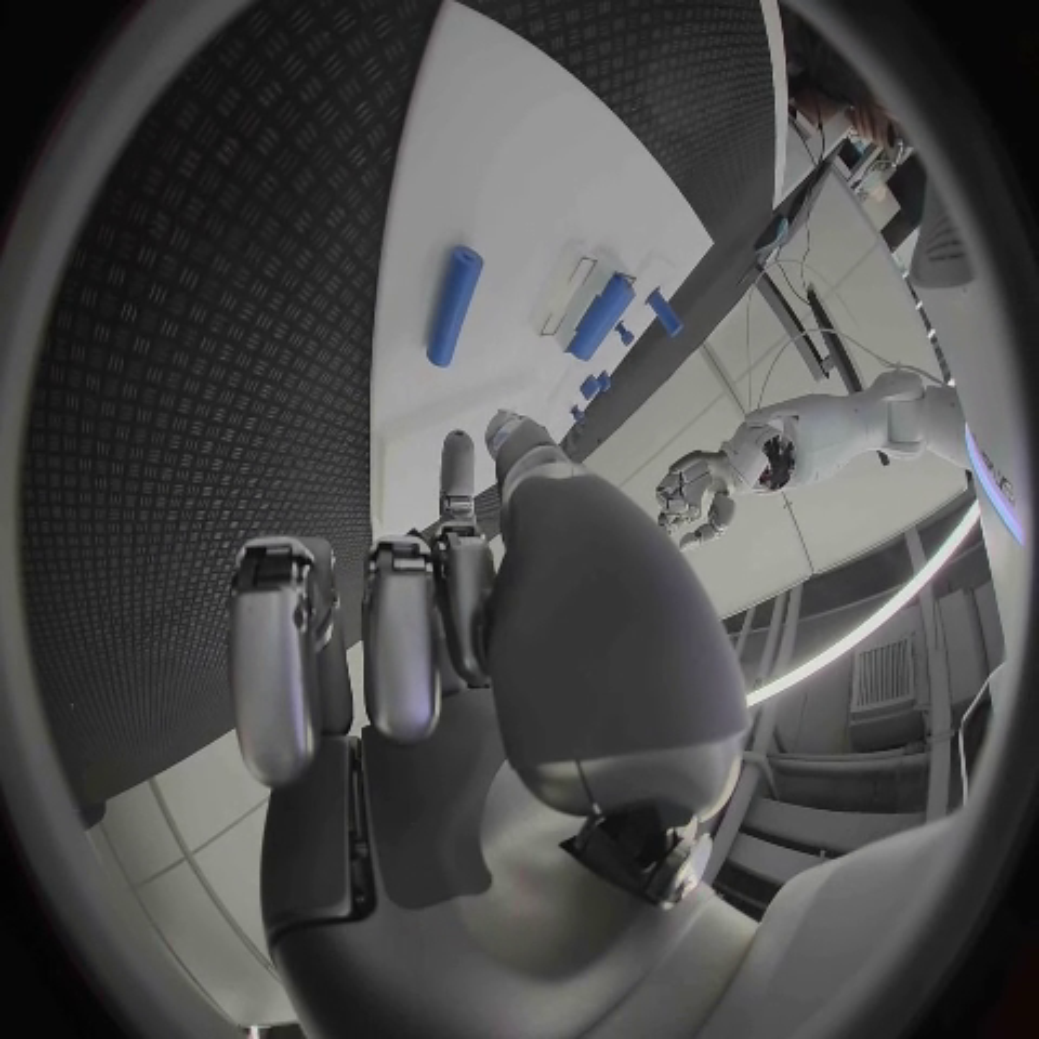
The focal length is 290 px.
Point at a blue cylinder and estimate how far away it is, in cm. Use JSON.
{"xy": [464, 265], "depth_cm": 9.9}
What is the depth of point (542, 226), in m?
0.121
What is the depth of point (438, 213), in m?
0.086
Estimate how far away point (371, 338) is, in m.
0.120
